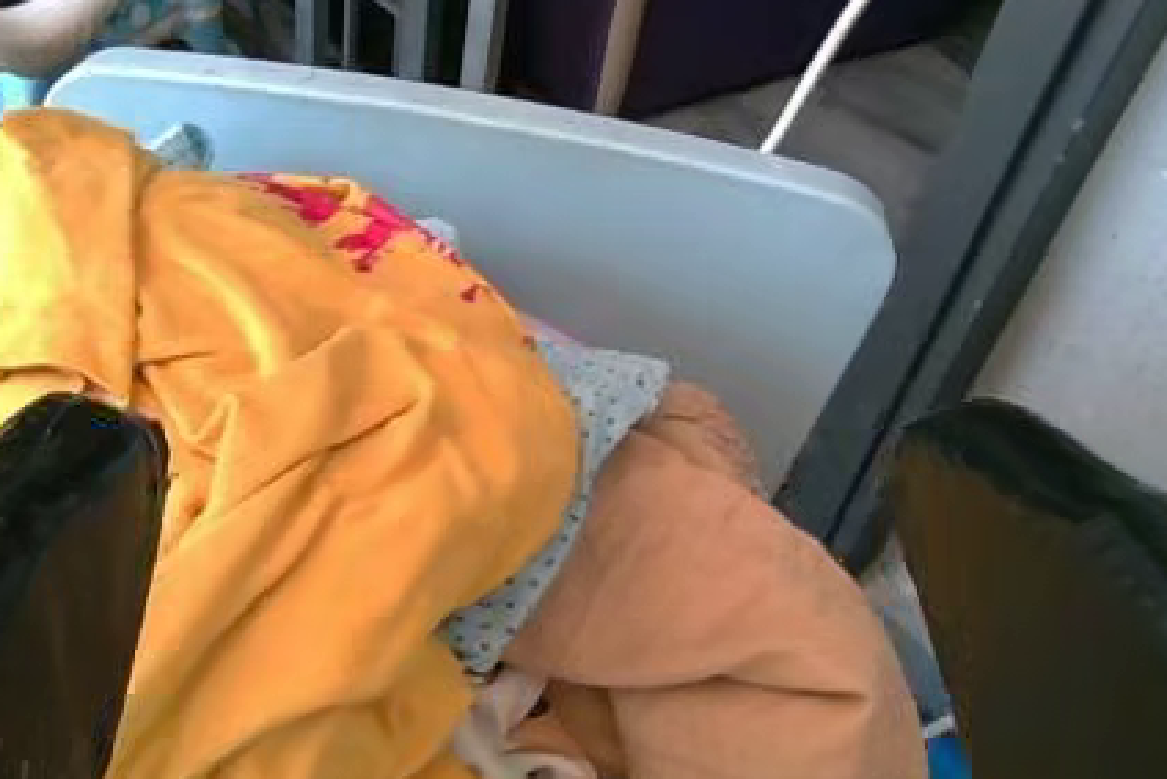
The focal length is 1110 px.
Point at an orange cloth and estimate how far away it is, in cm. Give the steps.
Position in the image: (722, 662)
Opposite edges: (561, 721), (911, 711)
Size in the image = √((911 − 561)² + (721 − 711)²) = 350 px
True size ≈ 7.7 cm
Distance = focal length × true size / size in the image = 1110 × 7.7 / 350 = 24.4 cm
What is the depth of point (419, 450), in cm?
21.1
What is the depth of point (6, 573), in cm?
6.8
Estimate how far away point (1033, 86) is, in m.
0.604
